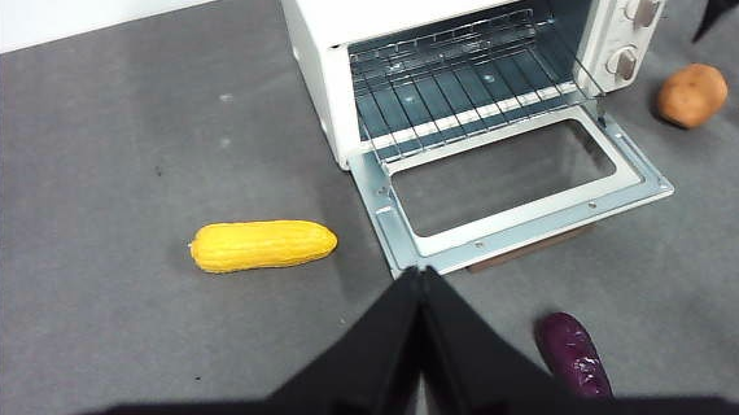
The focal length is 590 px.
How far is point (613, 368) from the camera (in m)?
0.52
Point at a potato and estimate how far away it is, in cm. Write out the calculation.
Position in the image: (692, 94)
Opposite edges: (667, 120), (717, 70)
Apparent size = sqrt((717 - 667)^2 + (120 - 70)^2) = 71 px
Physical size: about 7.7 cm
Distance from the camera = focal length * physical size / apparent size = 590 * 7.7 / 71 = 64.0 cm
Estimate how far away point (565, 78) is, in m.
0.69
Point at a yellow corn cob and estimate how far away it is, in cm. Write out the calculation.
Position in the image: (226, 247)
Opposite edges: (191, 249), (336, 242)
Apparent size = sqrt((336 - 191)^2 + (249 - 242)^2) = 145 px
Physical size: about 13.5 cm
Distance from the camera = focal length * physical size / apparent size = 590 * 13.5 / 145 = 54.9 cm
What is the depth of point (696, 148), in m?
0.68
